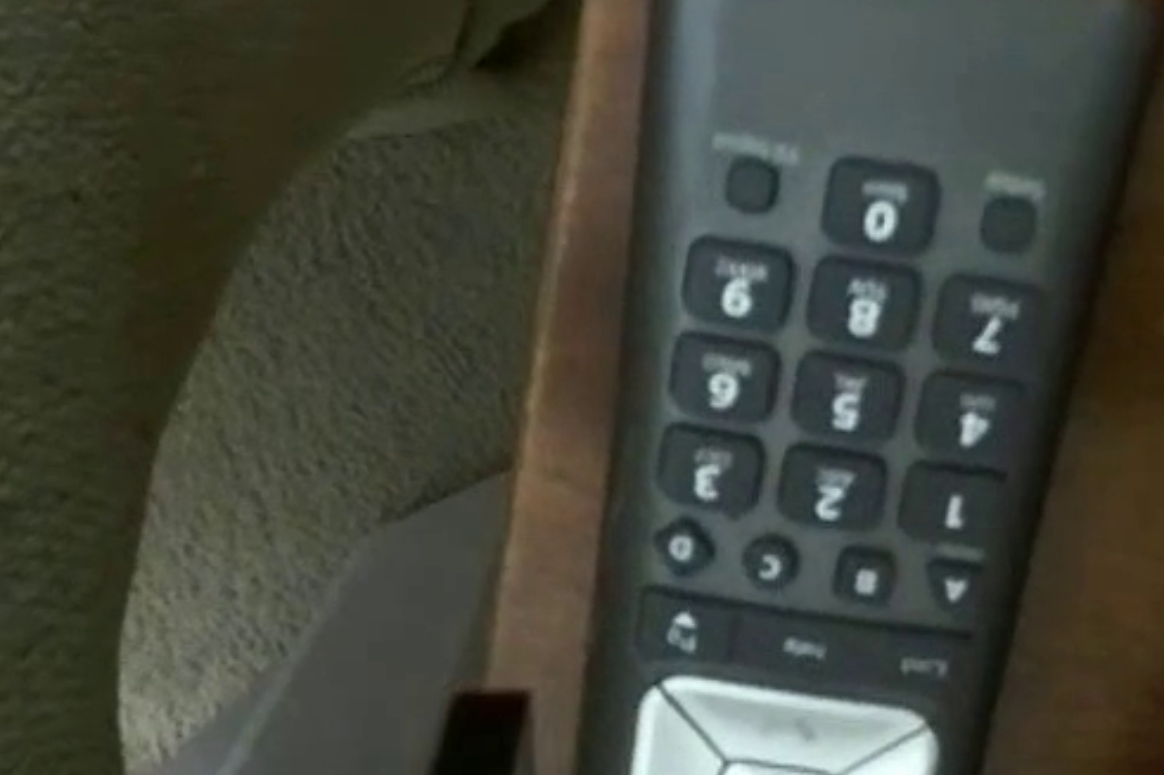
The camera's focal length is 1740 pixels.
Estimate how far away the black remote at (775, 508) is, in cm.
18.5
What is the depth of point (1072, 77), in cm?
16.9
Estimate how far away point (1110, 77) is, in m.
0.169
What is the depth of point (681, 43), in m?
0.171
